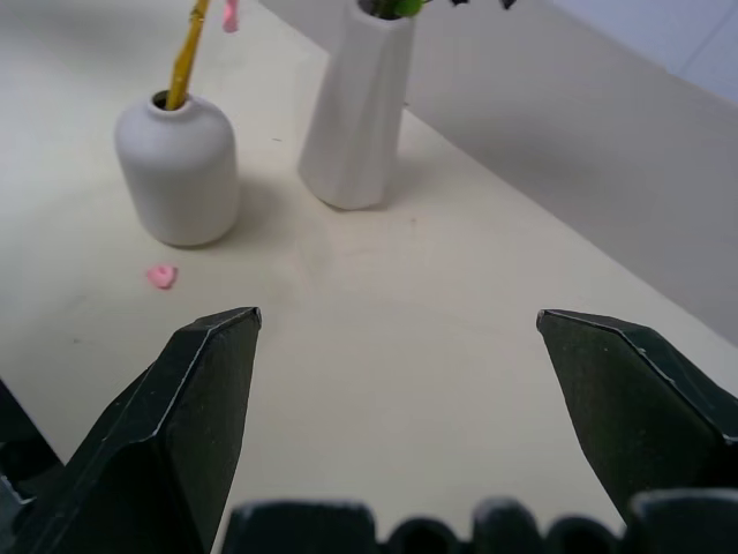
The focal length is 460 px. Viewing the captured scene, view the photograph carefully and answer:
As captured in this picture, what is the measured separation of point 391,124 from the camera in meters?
0.318

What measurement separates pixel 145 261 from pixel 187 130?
0.328 feet

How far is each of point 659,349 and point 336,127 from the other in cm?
28.0

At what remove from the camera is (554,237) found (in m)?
0.410

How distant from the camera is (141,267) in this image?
30.8cm

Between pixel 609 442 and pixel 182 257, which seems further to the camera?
pixel 182 257

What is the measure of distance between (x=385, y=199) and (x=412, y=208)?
0.024 m

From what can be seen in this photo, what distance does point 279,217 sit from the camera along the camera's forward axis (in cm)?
35.9

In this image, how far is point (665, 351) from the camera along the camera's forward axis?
0.229ft

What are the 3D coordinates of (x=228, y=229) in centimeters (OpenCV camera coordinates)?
(-9.8, -3.4, 33.2)

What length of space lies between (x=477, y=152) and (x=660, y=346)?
413 millimetres

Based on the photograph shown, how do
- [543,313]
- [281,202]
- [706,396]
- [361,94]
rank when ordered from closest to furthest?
[706,396], [543,313], [361,94], [281,202]

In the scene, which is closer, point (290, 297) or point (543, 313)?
point (543, 313)

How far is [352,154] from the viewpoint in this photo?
12.88 inches

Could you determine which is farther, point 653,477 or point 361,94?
point 361,94

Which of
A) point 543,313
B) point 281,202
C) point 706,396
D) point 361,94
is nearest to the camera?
point 706,396

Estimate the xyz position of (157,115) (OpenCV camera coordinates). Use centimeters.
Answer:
(-11.7, -9.1, 25.7)

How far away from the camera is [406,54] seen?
287mm

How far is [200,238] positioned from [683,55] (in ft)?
2.122

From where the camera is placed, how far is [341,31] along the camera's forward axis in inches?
11.05

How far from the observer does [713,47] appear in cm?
56.1

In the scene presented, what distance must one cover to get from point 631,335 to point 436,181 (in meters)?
0.359

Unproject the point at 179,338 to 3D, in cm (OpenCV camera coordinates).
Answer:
(-3.0, 1.0, 7.3)
